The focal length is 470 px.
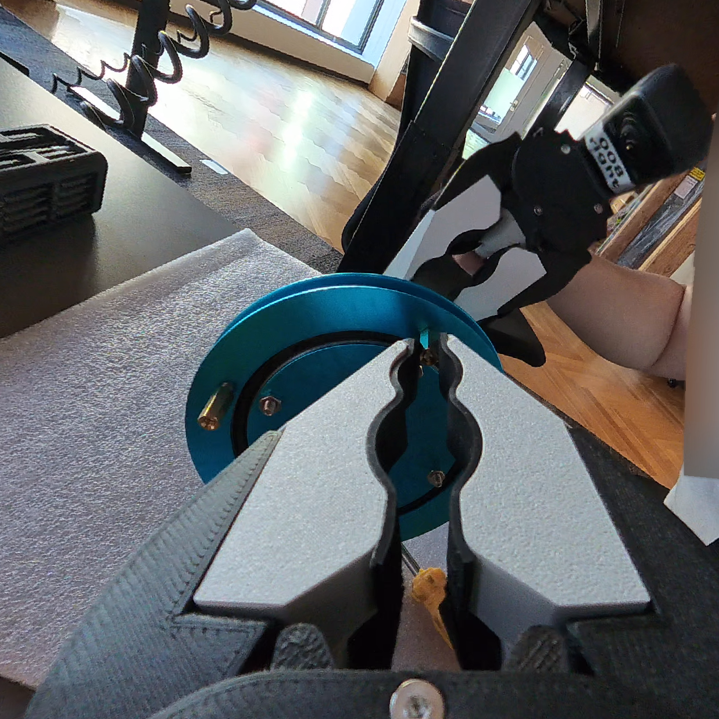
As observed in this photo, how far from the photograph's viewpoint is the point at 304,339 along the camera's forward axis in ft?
0.53

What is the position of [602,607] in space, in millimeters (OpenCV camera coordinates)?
(33, 34, 57)

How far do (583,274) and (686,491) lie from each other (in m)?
0.19

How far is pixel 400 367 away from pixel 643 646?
7.8cm

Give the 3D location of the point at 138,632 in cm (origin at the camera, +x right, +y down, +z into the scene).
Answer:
(-2.8, 3.6, 6.5)

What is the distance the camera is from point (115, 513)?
0.19 m

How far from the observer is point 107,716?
0.187 feet

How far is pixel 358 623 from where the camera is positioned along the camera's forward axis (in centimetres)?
7.5

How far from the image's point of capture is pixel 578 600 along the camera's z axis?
59mm

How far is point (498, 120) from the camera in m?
4.43

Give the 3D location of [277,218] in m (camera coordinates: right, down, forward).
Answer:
(-0.331, -0.625, 2.231)

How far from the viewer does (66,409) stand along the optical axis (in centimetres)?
21.3

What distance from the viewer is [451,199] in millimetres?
262

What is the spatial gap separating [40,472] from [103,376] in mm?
56

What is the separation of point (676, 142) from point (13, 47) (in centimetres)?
283.2

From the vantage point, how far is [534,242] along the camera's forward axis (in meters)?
0.27
